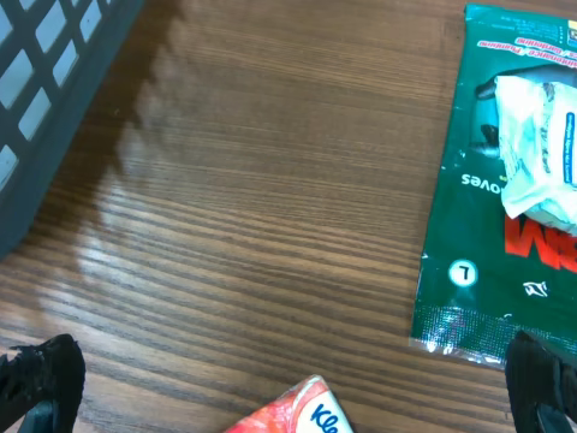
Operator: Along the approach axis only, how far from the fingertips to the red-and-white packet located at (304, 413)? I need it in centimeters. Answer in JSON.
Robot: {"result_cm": 4.2}
